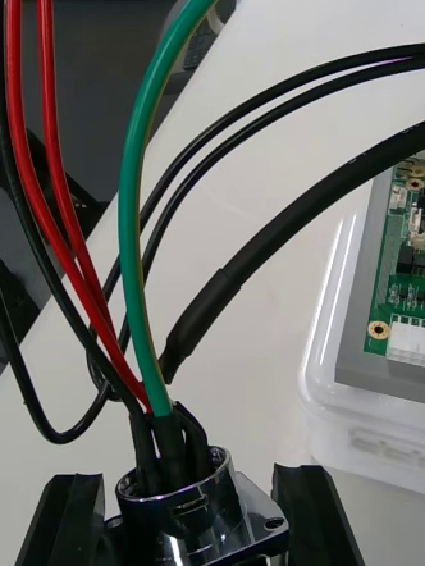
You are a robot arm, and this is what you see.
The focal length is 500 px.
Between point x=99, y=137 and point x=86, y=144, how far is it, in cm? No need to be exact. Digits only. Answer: 6
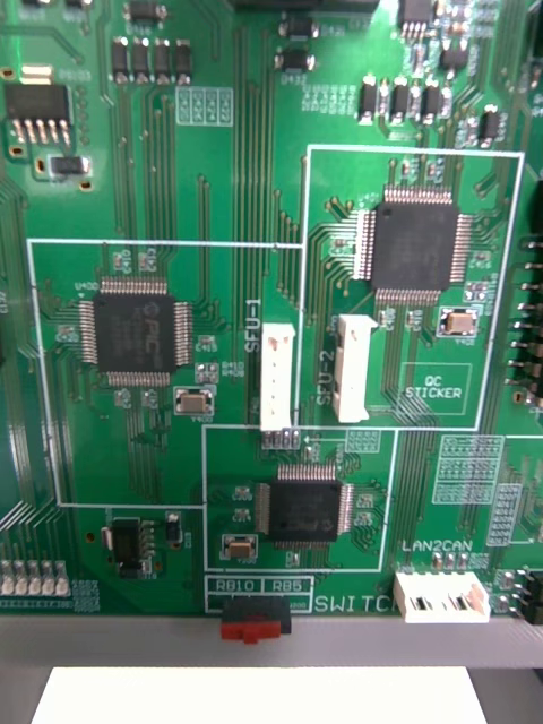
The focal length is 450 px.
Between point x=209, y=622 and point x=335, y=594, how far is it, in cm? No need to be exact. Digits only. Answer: 2
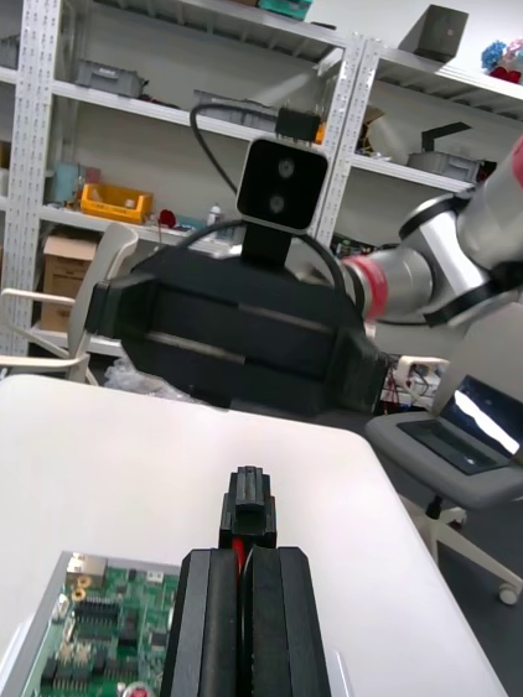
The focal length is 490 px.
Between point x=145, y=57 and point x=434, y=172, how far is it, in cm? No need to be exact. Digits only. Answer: 169
